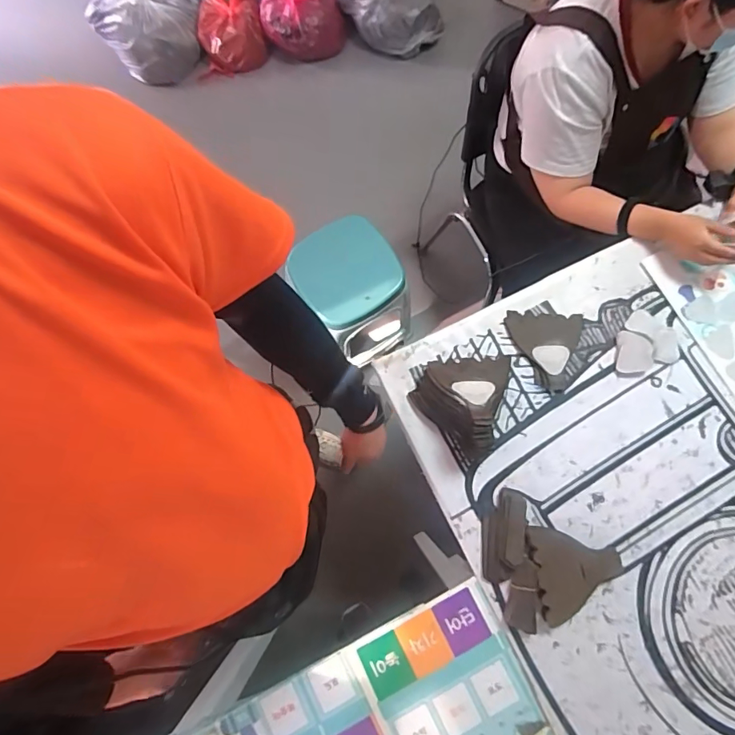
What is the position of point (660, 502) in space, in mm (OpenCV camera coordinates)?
(543, 250, 851)

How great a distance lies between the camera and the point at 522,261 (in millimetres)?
1185

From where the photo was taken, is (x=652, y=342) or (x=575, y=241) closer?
(x=652, y=342)

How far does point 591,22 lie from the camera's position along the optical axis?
2.755 ft

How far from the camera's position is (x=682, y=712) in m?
0.789

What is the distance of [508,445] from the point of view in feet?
2.838

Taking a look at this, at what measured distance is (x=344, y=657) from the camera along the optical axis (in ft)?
2.626

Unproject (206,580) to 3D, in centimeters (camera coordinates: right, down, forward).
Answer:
(-16.0, 21.2, 45.8)

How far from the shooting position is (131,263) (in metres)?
0.241

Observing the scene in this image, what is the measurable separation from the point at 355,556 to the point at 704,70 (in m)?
1.646

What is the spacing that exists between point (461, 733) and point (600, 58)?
47.86 inches

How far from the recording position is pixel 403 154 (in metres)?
1.849

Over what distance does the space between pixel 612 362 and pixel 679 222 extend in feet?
0.958

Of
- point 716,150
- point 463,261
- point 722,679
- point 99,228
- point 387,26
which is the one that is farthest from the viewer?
point 387,26

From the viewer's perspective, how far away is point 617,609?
2.669 feet

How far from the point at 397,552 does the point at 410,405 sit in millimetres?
949

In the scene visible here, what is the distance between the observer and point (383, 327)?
1.724 meters

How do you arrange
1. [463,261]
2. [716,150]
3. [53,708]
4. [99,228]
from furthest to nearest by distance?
[463,261] → [716,150] → [53,708] → [99,228]

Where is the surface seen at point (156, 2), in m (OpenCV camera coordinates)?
(-0.875, -1.512, 1.902)

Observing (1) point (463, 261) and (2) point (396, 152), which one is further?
(2) point (396, 152)

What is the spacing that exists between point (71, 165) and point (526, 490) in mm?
833

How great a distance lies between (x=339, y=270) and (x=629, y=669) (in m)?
1.048

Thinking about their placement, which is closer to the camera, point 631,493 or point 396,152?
point 631,493
